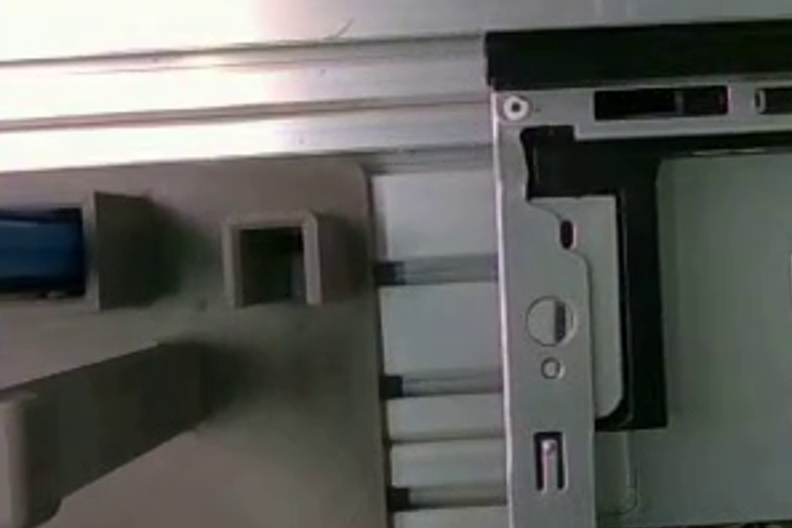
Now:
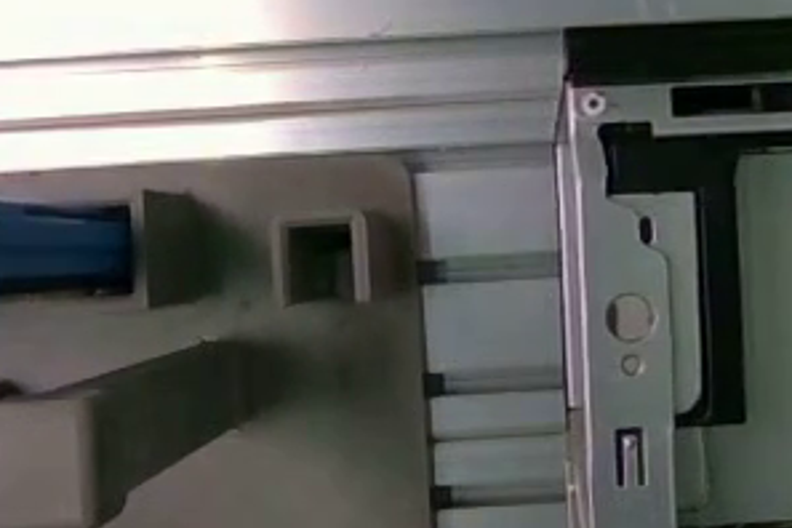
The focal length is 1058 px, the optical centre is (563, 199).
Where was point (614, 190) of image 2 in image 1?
[535, 194]
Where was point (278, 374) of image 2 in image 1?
[234, 376]
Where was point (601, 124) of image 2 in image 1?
[523, 127]
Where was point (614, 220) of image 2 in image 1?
[535, 223]
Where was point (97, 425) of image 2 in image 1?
[28, 428]
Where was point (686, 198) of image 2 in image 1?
[607, 202]
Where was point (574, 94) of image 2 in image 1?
[497, 98]
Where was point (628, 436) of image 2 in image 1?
[547, 439]
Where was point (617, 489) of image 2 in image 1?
[536, 493]
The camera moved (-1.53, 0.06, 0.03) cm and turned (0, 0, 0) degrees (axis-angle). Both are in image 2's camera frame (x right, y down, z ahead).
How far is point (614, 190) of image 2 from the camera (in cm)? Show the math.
Same point in image 1: (535, 194)
Lens distortion: small
With the camera's turn undone = (535, 194) rotated by (0, 0, 0) degrees = (535, 194)
Parallax in x = 535 - 614 = -79 px
Pixels from centre = 535 - 563 = -28 px
Depth = (focal length * move right - pixels from centre * move ahead) / parallax = (1058 * (-1.53) - (-28) * 0.03) / (-79) = (-1618.74 - (-0.84)) / (-79) = -1617.9 / (-79) = 20.5 cm
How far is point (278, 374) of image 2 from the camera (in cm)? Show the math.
Same point in image 1: (234, 376)
Lens distortion: small
With the camera's turn undone = (234, 376) rotated by (0, 0, 0) degrees = (234, 376)
Parallax in x = 234 - 278 = -44 px
Pixels from centre = 234 - 563 = -329 px
Depth = (focal length * move right - pixels from centre * move ahead) / parallax = (1058 * (-1.53) - (-329) * 0.03) / (-44) = (-1618.74 - (-9.87)) / (-44) = -1608.87 / (-44) = 36.6 cm
